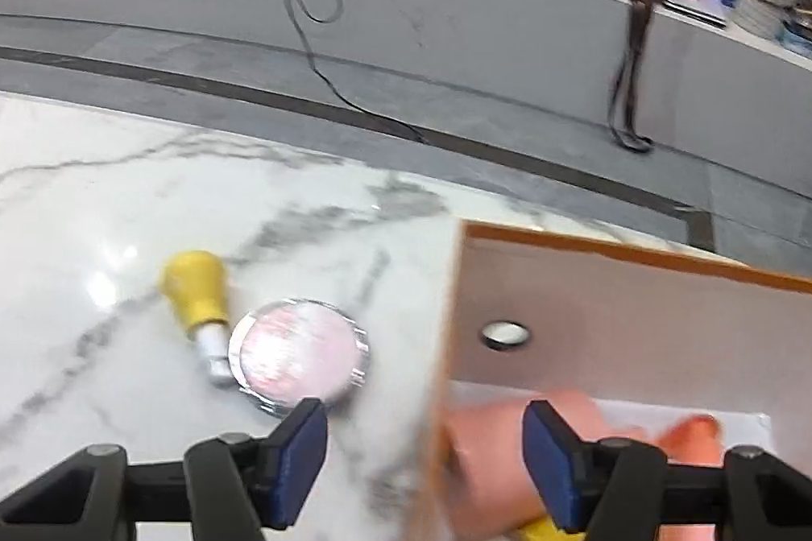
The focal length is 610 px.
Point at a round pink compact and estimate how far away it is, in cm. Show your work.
Pixel: (295, 347)
Edge pixels: (231, 366), (366, 341)
Span in pixels = sqrt((366 - 231)^2 + (366 - 341)^2) = 137 px
Physical span ≈ 7.3 cm
Distance from the camera = focal length * physical span / span in pixels = 610 * 7.3 / 137 = 32.5 cm
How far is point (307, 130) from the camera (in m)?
1.161
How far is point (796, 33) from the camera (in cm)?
105.6
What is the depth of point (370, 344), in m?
0.335
